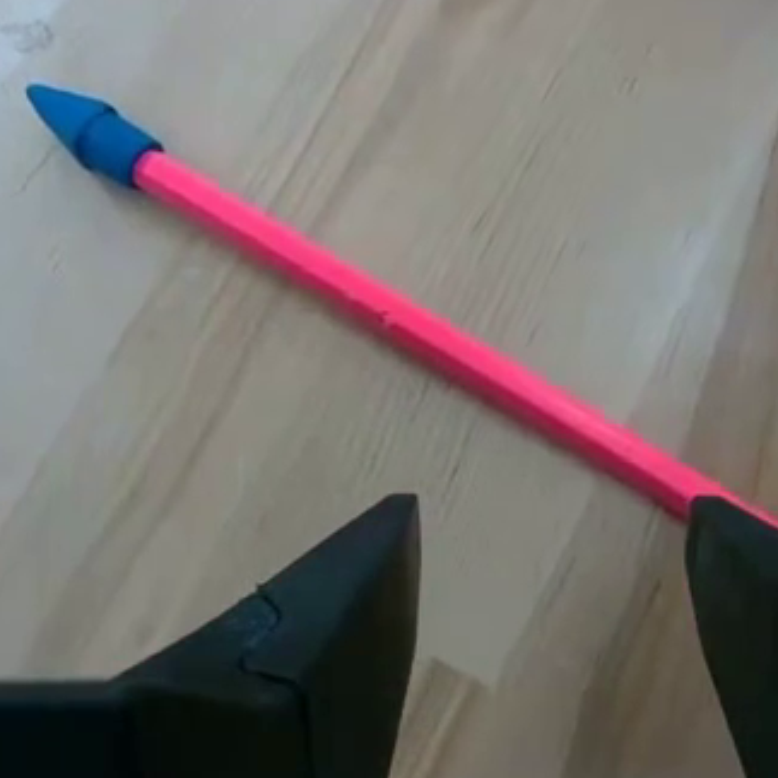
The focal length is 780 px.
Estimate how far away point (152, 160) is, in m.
0.14
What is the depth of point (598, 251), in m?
0.15
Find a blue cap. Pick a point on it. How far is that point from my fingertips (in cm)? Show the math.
Where the fingertips would meet: pixel (566, 539), depth ≈ 11.0 cm
Blue cap: pixel (99, 138), depth ≈ 13.7 cm
Ahead = object depth - fingertip depth = 13.7 - 11.0 = 2.7 cm
Right of the fingertips ≈ -8.0 cm
Down from the fingertips ≈ -6.6 cm
Distance = sqrt(ahead^2 + right^2 + down^2) = sqrt(2.7^2 + (-8.0)^2 + (-6.6)^2) = 10.7 cm
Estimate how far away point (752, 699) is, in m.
0.09
